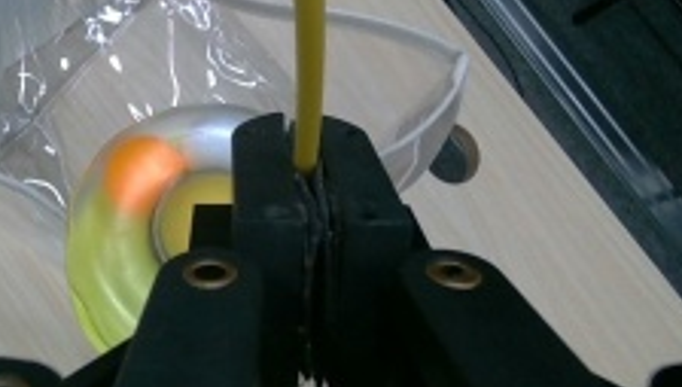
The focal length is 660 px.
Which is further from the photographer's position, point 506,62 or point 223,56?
point 506,62

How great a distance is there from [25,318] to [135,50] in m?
0.197

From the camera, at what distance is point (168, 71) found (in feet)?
1.517

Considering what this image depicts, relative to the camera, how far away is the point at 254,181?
3.58 inches

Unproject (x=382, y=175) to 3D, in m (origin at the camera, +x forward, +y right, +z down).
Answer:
(0.093, 0.005, -0.003)

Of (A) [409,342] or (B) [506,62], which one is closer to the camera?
(A) [409,342]

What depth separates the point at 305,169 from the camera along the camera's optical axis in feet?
0.334

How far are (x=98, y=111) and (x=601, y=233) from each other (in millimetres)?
401

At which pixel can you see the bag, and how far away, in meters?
(95, 53), 0.444 meters

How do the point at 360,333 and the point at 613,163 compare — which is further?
the point at 613,163

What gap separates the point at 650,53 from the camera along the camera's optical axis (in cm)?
146.8

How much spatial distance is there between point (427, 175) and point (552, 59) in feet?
3.169

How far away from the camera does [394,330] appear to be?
79 mm

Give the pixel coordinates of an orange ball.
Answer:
[141,172]

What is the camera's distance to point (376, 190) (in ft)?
0.290

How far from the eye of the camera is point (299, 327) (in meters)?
0.087

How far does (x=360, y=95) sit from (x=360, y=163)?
0.423m

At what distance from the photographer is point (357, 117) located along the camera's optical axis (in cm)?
50.9

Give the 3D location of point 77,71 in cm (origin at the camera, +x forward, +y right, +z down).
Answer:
(43.7, -18.4, -8.5)
